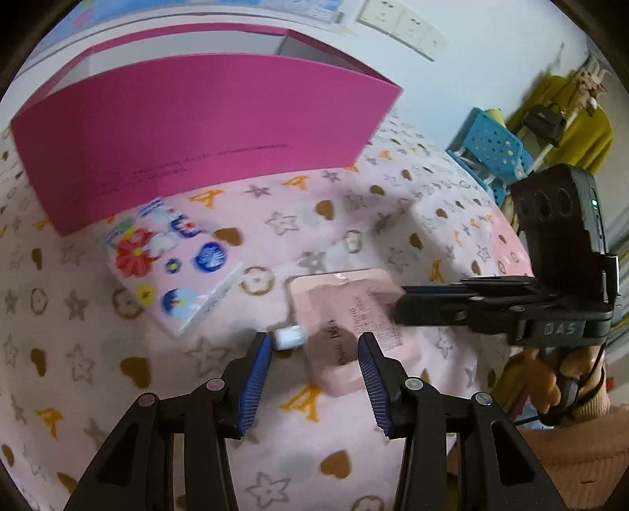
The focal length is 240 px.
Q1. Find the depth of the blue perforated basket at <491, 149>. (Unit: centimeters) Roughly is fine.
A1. 57 cm

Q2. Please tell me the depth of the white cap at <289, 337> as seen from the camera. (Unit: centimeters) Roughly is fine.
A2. 12 cm

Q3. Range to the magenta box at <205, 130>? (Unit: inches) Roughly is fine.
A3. 5 in

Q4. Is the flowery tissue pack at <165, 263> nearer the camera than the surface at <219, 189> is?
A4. yes

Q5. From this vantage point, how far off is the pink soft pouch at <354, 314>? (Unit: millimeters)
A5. 135 mm

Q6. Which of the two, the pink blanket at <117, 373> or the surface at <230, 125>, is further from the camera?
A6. the surface at <230, 125>

